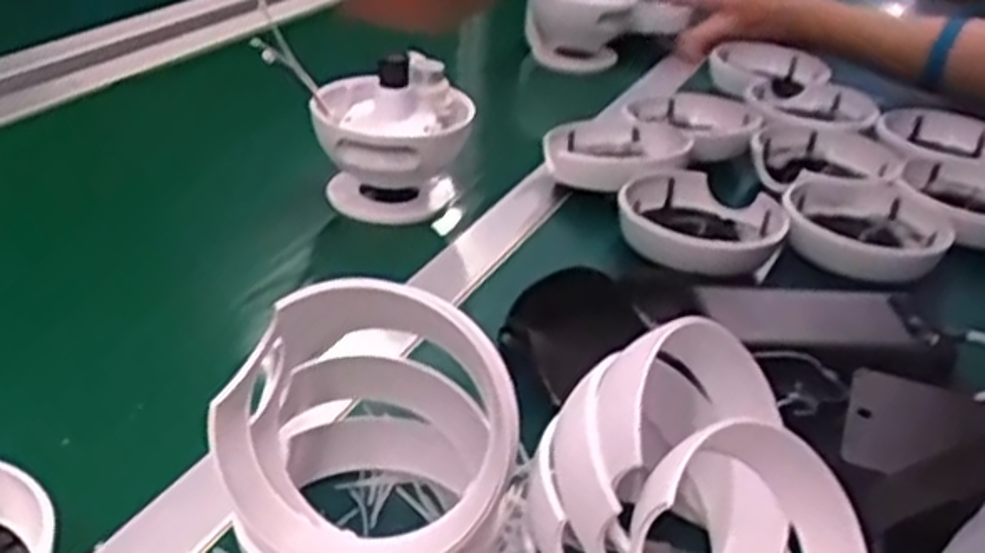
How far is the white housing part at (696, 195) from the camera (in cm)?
76.2
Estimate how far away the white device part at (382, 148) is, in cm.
78.4
